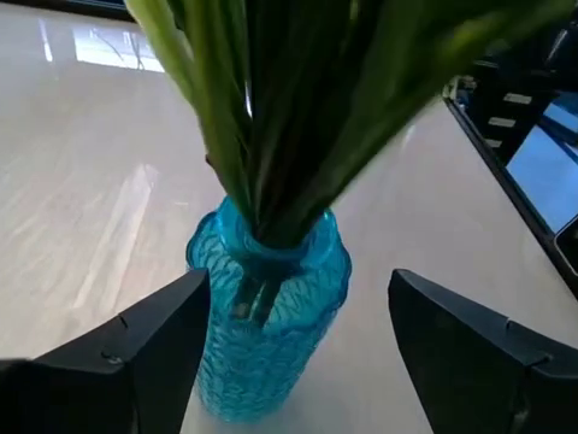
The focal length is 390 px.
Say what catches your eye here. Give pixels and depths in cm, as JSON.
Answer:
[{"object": "blue vase", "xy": [264, 316], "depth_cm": 11.6}]

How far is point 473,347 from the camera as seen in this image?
73 millimetres

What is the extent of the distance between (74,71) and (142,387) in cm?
50.2

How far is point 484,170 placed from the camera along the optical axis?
0.45m

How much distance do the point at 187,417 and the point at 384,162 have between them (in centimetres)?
31.8

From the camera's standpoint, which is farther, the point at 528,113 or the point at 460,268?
the point at 528,113

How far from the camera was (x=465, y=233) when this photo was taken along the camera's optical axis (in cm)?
35.6

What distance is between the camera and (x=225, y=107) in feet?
0.25

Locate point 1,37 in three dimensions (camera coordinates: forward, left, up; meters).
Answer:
(0.490, 0.380, 0.237)

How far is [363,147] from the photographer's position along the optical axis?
0.249 ft

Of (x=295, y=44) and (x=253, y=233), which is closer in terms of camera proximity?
(x=295, y=44)

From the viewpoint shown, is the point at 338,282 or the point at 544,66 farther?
the point at 544,66

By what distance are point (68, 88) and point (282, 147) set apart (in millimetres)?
445

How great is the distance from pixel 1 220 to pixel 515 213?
447 mm

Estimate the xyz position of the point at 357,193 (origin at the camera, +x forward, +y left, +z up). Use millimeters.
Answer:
(372, -63, 22)

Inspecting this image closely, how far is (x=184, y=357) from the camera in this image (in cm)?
8.1

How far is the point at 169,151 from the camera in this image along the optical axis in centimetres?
37.0

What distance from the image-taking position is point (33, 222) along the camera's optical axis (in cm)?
27.5
